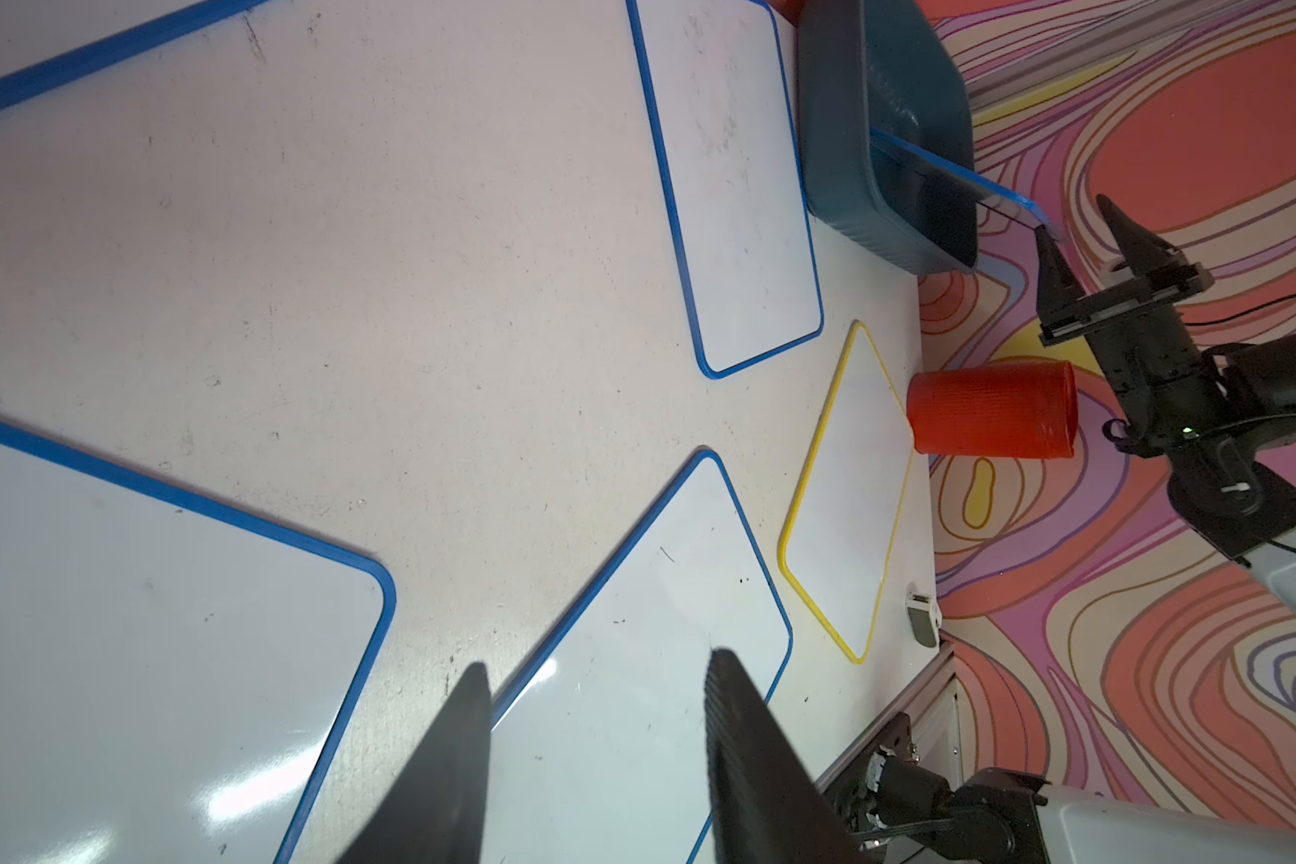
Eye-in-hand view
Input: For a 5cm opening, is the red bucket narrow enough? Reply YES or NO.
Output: NO.
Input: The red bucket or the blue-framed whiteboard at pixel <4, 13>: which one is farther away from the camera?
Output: red bucket
